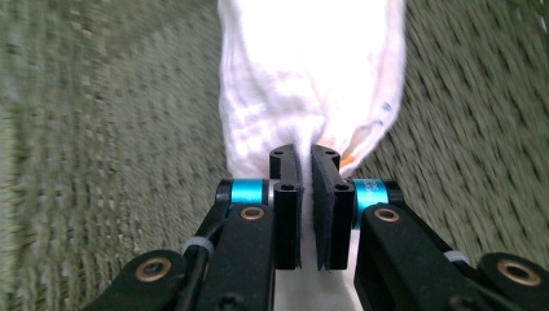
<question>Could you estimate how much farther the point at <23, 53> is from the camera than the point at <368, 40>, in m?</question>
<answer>0.024 meters</answer>
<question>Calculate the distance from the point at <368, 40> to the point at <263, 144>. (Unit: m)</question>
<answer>0.067 meters</answer>
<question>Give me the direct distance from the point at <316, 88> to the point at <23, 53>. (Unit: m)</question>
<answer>0.158 meters</answer>
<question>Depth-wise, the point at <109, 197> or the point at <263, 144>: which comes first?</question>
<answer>the point at <263, 144></answer>
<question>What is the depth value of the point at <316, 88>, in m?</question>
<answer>0.120 meters</answer>
